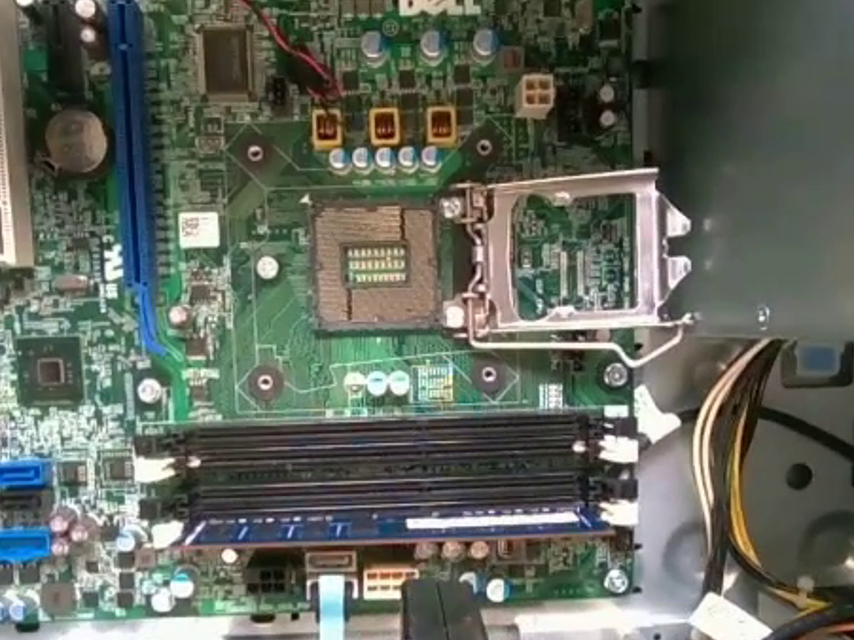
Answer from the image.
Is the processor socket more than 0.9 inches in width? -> yes
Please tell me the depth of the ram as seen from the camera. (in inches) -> 9.4
